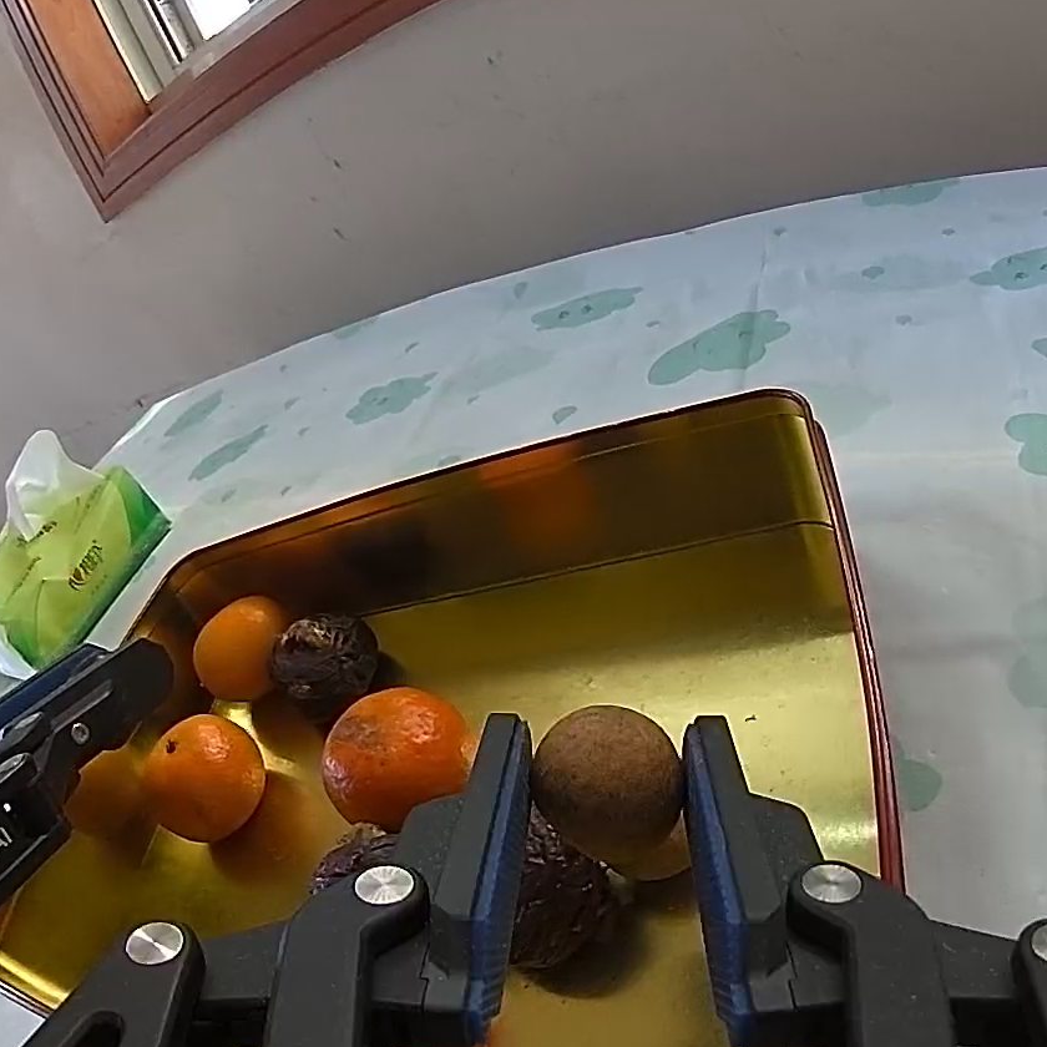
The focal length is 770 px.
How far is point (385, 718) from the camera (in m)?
0.184
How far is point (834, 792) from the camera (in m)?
0.159
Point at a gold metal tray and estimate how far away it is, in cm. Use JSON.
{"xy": [662, 565], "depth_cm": 23.7}
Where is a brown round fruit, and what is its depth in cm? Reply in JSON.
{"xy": [607, 784], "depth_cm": 10.9}
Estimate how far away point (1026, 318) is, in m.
0.266
